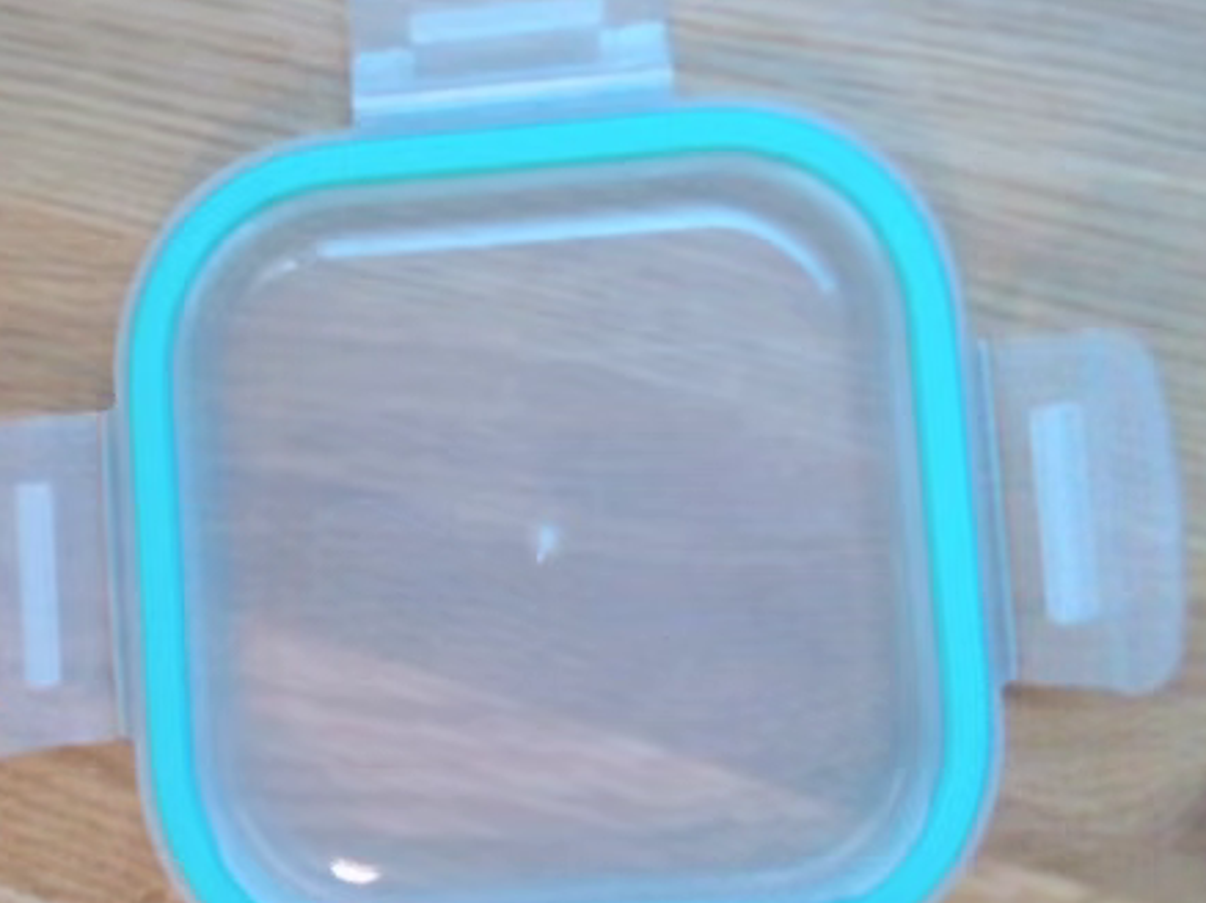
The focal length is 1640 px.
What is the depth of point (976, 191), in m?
0.25
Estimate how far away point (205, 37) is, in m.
0.26
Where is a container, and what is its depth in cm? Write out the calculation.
Position in the image: (560, 543)
Opposite edges: (167, 229), (955, 871)
Apparent size = √((955 - 167)² + (871 - 229)²) = 1016 px
Actual size ≈ 14.8 cm
Depth = focal length × actual size / apparent size = 1640 × 14.8 / 1016 = 23.9 cm
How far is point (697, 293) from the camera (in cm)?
25.5
